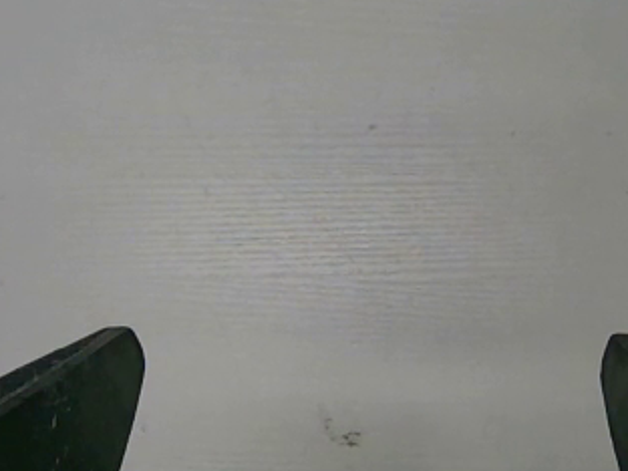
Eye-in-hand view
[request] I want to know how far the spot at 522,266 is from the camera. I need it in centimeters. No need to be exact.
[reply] 32 centimeters
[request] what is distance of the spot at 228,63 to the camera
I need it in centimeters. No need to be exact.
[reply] 34 centimeters
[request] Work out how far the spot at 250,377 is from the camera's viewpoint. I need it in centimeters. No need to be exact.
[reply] 33 centimeters
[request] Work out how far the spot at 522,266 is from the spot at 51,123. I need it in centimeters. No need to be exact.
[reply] 21 centimeters
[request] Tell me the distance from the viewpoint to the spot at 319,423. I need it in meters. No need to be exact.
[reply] 0.32 meters
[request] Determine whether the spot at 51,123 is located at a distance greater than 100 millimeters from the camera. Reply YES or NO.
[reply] YES
